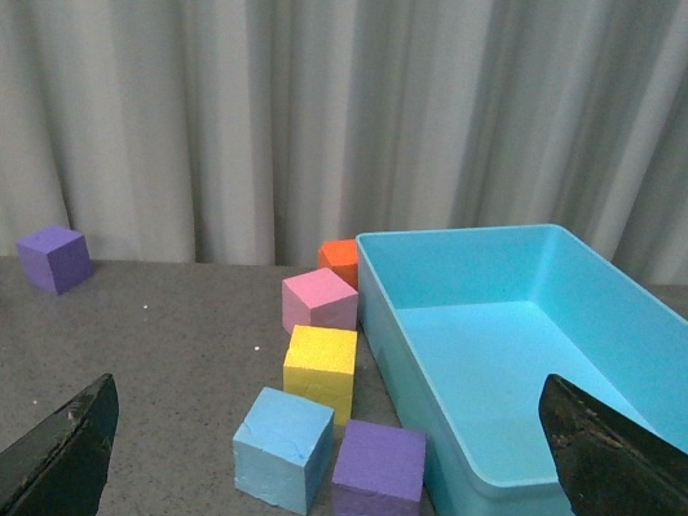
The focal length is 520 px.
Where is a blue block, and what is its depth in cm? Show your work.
Location: (282, 444)
Opposite edges: (265, 499), (300, 398)
Size in pixels = √((300 − 265)² + (499 − 398)²) = 107 px
Real size ≈ 8.0 cm
Distance = focal length × real size / size in pixels = 520 × 8.0 / 107 = 38.9 cm
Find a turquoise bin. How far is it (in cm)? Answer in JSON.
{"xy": [475, 312], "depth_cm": 60.5}
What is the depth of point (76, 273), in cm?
66.3
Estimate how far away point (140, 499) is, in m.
0.396
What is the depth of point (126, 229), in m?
0.713
